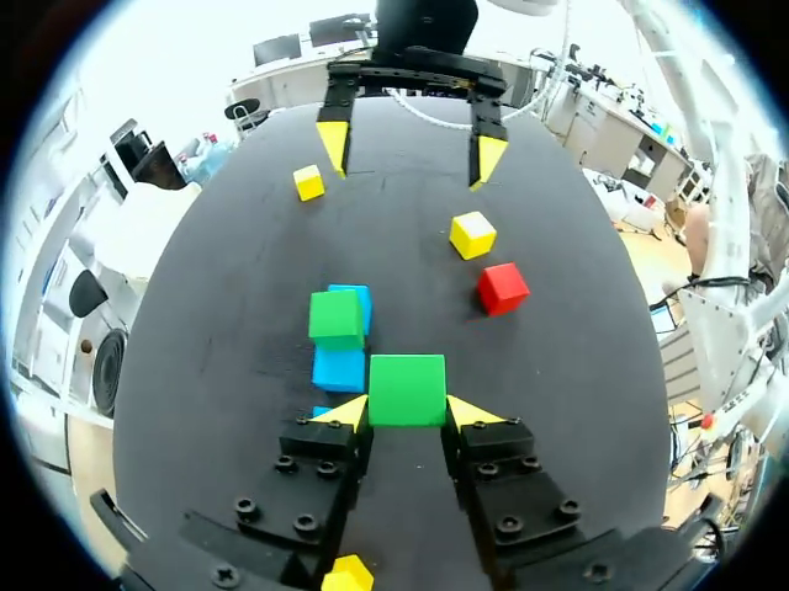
I'd like to know the width of the green cube located at (407, 382).
=> 3.1 cm
